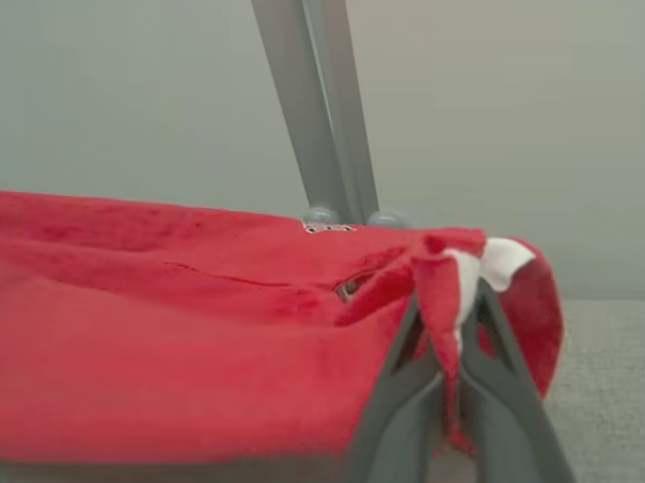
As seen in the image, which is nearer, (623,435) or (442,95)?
(623,435)

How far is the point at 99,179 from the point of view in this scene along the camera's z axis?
0.620m

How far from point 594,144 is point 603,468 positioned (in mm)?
340

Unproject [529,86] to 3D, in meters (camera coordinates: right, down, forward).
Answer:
(0.168, -0.128, 0.411)

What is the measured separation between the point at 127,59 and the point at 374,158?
0.781 ft

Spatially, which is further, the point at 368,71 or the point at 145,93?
the point at 145,93

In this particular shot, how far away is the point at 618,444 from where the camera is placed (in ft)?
0.530

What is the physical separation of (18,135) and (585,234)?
0.588 metres

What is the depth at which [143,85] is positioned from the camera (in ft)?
1.743

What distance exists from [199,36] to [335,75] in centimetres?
12.2

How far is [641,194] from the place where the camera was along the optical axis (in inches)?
16.99

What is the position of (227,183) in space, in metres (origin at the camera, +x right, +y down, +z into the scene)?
(-0.093, -0.059, 0.572)

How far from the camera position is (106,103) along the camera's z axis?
1.826ft

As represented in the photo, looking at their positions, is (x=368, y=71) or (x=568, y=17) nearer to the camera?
(x=568, y=17)

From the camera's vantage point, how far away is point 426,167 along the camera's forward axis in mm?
486

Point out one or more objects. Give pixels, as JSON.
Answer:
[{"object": "garment", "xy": [72, 327]}]

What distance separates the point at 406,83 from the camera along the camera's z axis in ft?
1.460

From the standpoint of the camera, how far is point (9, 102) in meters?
0.592
